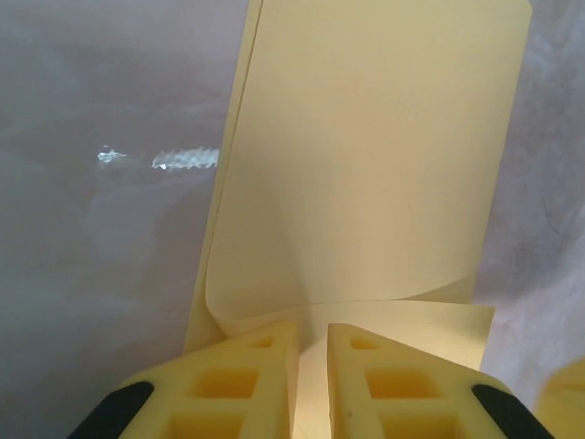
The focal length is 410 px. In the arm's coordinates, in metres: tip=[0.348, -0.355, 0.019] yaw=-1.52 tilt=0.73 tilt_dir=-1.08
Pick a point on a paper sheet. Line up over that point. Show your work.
Paper sheet: pixel (383, 47)
Where the gripper would land: (303, 336)
Error right in the picture: about 0.024 m
Error up in the picture: about 0.068 m
Picture right, in the arm's axes = (cos(yaw), sin(yaw)) = (cos(-1.52), sin(-1.52)) = (0.051, -0.999)
Picture up, in the arm's axes = (-sin(yaw), cos(yaw)) = (0.999, 0.051)
Move = error right * picture right + error up * picture up = 0.024 * (0.051, -0.999) + 0.068 * (0.999, 0.051) = (0.069, -0.021) m
Target = tip + move = (0.348, -0.355) + (0.069, -0.021) = (0.417, -0.376) m
Length of the move = sqrt(0.069^2 + (-0.021)^2) = 0.072 m
Lined up before moving (within 0.02 m)? 0.072 >= 0.02, so no
